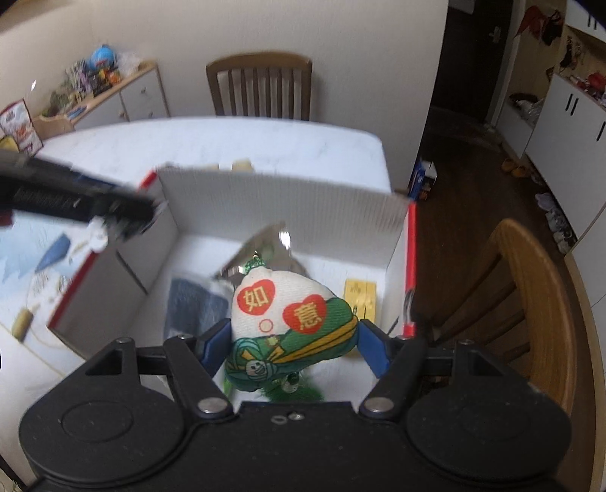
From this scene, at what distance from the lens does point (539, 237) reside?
137.0cm

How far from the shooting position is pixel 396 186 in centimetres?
145.8

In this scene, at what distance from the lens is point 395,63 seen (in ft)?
3.01

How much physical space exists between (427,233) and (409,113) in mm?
624

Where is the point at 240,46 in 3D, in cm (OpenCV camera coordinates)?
(-24.9, -91.9, 95.0)

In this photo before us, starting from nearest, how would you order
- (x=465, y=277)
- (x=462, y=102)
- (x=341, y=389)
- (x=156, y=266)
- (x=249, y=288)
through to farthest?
1. (x=249, y=288)
2. (x=341, y=389)
3. (x=156, y=266)
4. (x=465, y=277)
5. (x=462, y=102)

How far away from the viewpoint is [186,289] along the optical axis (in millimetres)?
234

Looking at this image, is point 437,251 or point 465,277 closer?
point 465,277

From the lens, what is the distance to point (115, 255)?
0.24 m

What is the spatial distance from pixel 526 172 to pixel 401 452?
2.64 meters

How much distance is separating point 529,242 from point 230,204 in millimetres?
428

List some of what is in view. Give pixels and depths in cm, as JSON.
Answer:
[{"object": "box", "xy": [280, 201], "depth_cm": 28.3}, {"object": "wooden chair", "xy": [530, 288], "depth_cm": 31.4}]

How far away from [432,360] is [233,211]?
27.2 cm

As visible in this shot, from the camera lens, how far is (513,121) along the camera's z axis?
179.1 cm

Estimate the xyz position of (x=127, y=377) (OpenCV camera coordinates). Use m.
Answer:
(-0.047, 0.033, 0.062)

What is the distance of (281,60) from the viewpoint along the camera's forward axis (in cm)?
92.5

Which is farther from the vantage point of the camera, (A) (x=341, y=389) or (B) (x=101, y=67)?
(B) (x=101, y=67)

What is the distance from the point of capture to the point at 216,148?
0.50 m
